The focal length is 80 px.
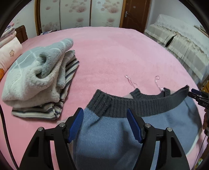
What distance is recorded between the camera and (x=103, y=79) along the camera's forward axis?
244 mm

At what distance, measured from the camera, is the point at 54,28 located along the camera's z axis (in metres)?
1.242

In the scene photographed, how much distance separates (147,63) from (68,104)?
1.193ft

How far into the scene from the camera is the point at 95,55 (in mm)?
336

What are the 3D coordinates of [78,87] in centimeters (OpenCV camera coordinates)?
(-7.3, -0.6, 22.4)

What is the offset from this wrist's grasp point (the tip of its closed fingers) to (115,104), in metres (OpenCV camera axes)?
(0.024, -0.004, 0.025)

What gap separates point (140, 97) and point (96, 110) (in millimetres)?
121

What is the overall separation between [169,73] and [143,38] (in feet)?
2.085

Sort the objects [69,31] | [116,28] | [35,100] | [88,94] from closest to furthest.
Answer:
[35,100] → [88,94] → [69,31] → [116,28]

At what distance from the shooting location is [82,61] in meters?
0.303

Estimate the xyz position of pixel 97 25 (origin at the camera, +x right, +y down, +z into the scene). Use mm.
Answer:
(-160, -1476, 1437)

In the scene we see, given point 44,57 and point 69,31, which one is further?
point 69,31

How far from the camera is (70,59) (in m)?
0.244

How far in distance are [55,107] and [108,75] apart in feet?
0.599

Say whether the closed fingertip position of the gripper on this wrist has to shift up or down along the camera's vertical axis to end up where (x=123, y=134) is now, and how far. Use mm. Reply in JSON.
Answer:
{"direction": "down", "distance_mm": 44}

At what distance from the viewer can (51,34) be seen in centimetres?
78.2

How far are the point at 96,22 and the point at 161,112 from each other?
2.021 meters

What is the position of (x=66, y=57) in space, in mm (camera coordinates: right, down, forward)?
(-108, -91, 200)

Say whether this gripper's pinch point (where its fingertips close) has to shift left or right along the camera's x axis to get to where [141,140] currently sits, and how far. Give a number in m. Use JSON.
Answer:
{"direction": "right", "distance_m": 0.034}

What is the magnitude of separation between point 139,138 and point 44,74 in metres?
0.161

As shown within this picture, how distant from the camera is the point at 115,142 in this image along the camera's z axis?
0.111 m

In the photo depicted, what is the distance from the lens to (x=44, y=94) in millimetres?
129

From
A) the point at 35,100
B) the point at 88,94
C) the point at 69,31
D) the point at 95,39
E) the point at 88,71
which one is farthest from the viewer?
the point at 69,31

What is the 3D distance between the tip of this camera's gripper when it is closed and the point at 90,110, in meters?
0.028

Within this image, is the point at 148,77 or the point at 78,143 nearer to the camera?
the point at 78,143

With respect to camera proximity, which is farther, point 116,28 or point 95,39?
point 116,28

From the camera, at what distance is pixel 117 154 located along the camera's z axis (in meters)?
0.098
